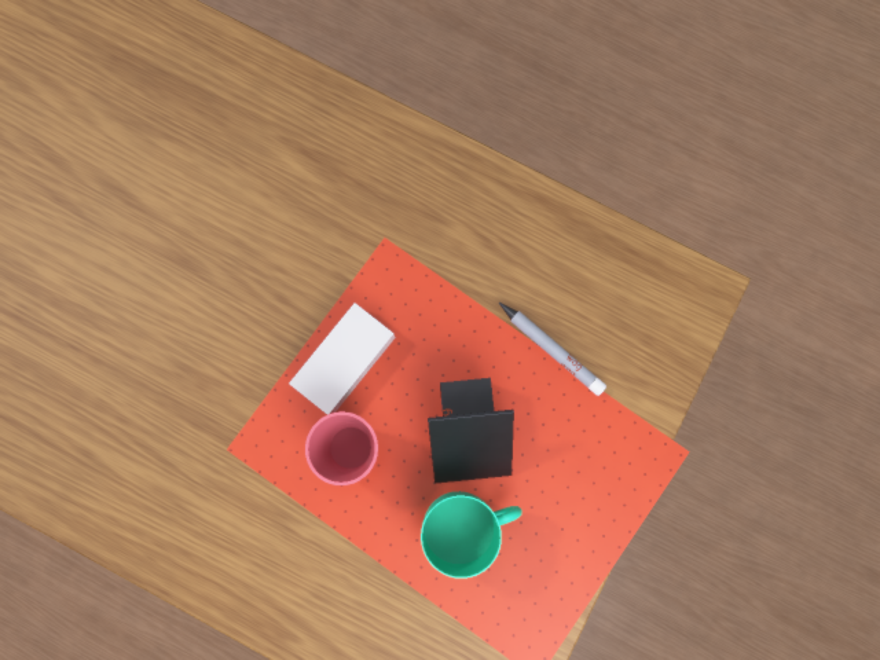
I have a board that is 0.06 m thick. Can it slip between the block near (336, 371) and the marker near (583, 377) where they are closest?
Yes.

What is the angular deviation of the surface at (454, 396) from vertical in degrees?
90

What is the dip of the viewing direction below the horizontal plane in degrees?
82

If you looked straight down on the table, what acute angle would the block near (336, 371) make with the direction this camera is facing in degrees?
36

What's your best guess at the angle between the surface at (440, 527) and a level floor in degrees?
0

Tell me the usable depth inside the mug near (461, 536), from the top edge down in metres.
0.08

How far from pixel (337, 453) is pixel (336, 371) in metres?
0.09

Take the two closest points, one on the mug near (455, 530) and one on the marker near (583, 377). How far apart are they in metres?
0.15

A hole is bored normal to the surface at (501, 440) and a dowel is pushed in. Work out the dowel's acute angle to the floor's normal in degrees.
58

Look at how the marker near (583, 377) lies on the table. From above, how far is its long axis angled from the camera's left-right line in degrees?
41

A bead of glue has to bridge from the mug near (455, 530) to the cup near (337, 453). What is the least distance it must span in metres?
0.07

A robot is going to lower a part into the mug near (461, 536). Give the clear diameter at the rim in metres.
0.08

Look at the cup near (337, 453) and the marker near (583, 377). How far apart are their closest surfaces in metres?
0.19

